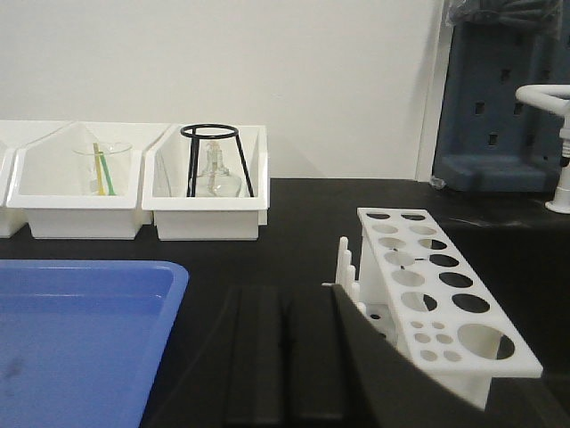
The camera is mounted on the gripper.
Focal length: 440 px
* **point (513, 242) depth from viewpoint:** 62 cm.
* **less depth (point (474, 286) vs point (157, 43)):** Point (474, 286).
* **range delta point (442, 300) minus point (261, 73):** -47 cm.
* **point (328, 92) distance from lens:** 78 cm.
